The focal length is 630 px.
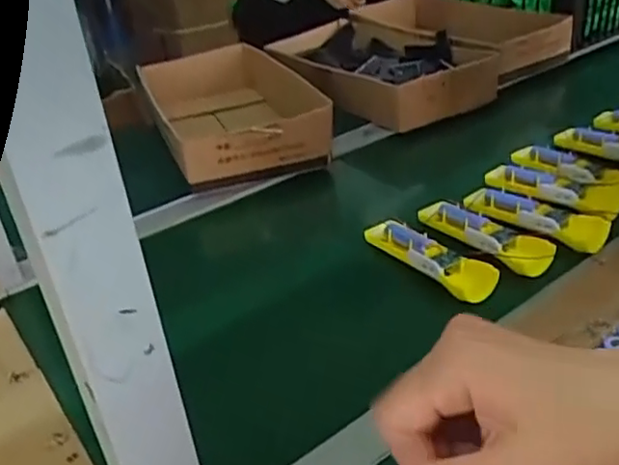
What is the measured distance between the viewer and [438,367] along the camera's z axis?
0.252 m

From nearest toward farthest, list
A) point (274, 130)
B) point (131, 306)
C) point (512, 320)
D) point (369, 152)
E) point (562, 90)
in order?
point (131, 306) → point (512, 320) → point (274, 130) → point (369, 152) → point (562, 90)

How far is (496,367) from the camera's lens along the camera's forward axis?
0.245 m

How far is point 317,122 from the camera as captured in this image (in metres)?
0.810

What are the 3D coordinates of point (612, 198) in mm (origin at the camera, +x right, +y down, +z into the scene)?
(352, -40, 730)

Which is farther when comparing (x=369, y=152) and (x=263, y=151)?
(x=369, y=152)

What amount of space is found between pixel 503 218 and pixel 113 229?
1.752 ft

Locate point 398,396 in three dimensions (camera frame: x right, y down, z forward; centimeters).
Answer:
(3.6, 6.7, 25.7)

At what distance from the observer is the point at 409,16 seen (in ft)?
3.575

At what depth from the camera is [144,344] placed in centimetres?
30.0

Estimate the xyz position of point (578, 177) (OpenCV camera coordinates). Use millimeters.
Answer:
(318, -64, 743)

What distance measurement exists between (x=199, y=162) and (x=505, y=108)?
1.691ft

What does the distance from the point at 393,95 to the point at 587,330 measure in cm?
47.1

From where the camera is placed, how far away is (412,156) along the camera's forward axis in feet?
3.085

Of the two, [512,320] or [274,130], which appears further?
[274,130]

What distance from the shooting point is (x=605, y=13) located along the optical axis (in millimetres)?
1069

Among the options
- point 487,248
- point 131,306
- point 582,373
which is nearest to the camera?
point 582,373

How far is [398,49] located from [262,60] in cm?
23.7

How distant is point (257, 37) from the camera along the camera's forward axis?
1.338 metres

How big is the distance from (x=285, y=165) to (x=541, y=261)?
343 mm

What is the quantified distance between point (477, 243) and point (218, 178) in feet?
1.079

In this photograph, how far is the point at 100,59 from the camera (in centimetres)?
112.4
